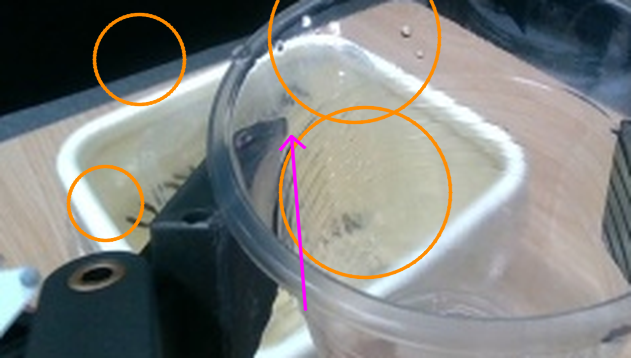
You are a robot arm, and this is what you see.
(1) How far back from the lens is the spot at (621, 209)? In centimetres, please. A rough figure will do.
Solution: 11 cm
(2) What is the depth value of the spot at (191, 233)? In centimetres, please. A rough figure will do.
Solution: 8 cm
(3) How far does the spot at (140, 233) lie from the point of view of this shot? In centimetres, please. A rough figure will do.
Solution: 31 cm
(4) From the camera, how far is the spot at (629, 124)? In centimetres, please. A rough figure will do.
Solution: 11 cm
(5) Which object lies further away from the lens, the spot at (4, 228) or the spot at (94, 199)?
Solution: the spot at (4, 228)
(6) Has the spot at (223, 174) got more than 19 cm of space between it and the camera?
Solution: no
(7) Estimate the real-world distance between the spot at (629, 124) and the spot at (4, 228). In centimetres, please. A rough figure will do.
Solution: 45 cm
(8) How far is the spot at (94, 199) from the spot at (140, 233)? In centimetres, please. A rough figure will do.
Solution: 7 cm
